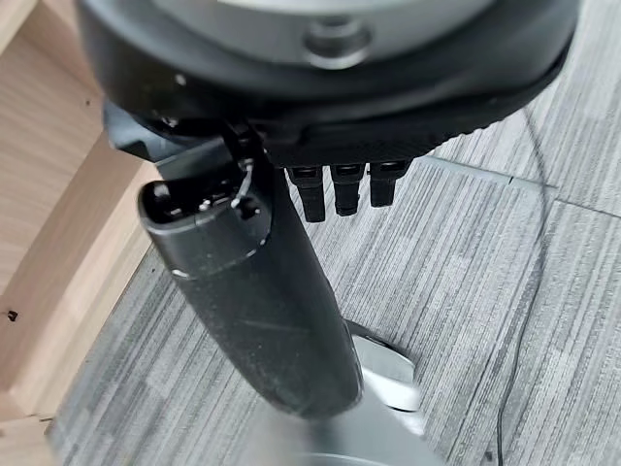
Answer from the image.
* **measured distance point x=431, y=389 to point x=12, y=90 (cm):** 108.7
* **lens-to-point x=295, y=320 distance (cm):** 7.5
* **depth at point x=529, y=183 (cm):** 55.1
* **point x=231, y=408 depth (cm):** 61.2
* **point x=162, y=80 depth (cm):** 4.2
